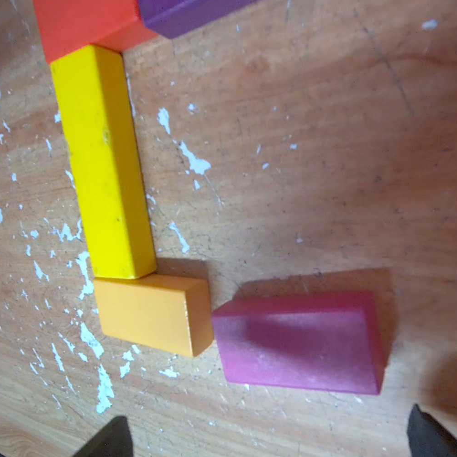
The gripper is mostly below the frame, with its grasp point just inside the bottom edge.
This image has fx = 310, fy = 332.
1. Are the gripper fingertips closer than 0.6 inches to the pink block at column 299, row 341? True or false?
False
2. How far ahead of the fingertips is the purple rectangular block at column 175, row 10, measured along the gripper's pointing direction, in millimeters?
61 millimeters
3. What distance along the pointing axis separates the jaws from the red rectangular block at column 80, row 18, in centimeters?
8.2 centimeters
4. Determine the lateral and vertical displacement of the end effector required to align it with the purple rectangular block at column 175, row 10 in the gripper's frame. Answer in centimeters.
3.3 centimeters to the left, then 11.0 centimeters up
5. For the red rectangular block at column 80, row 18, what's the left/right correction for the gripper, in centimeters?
7.5 centimeters to the left
